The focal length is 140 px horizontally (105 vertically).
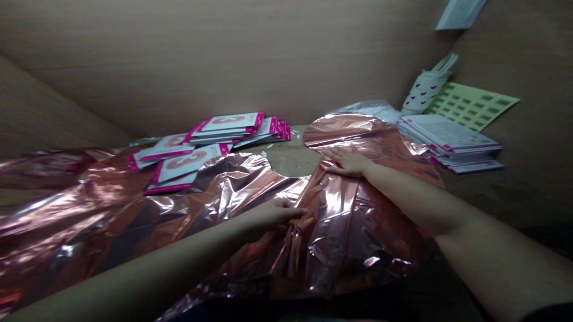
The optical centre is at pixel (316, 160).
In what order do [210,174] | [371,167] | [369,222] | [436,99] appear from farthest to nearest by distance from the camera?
1. [436,99]
2. [210,174]
3. [371,167]
4. [369,222]

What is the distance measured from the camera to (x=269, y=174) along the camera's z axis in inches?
15.44

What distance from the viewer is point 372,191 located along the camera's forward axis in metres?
0.354

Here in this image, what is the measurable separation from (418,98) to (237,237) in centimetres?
70.0

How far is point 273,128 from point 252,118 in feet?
0.271

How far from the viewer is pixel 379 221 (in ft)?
0.955

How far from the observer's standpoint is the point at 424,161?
1.357 feet

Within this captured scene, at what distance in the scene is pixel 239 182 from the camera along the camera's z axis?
1.209 ft

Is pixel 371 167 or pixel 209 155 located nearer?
pixel 371 167

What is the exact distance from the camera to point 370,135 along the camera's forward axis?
50.0 centimetres

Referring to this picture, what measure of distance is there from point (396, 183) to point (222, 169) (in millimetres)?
418

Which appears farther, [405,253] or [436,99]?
[436,99]

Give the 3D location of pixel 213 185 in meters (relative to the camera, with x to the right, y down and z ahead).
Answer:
(-0.255, 0.082, 0.357)

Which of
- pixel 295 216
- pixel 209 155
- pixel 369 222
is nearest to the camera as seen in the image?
pixel 295 216

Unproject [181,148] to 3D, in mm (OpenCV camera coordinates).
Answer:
(-420, -52, 448)

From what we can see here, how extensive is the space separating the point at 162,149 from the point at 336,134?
0.564m

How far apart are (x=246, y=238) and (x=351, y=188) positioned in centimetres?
24.0

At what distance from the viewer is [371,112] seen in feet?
1.766

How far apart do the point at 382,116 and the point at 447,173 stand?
12.51 inches

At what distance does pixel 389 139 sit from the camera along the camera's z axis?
0.484m

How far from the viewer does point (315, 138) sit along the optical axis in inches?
20.13

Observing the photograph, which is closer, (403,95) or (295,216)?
(295,216)

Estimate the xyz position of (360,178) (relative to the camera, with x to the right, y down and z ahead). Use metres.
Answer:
(0.113, 0.059, 0.371)
